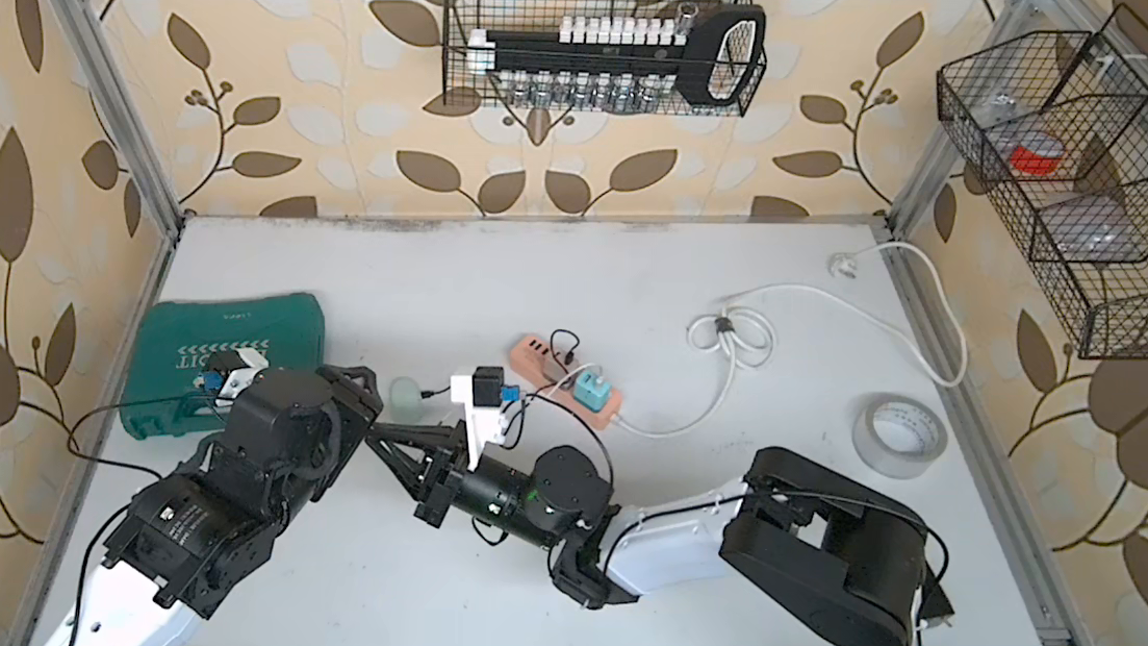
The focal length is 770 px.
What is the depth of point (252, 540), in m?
0.50
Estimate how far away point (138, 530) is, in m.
0.49
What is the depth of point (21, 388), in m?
0.90
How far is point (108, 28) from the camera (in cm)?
101.7
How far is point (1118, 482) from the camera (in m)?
0.84
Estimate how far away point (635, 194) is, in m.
1.23
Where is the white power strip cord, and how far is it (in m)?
(732, 337), 1.034 m
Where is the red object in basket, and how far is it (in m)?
(1035, 155), 0.813 m
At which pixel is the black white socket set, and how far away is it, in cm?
(708, 53), 84.8 cm
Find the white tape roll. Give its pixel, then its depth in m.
(899, 437), 0.974 m
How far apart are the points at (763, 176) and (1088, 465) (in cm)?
55.5
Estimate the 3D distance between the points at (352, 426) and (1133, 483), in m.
0.83
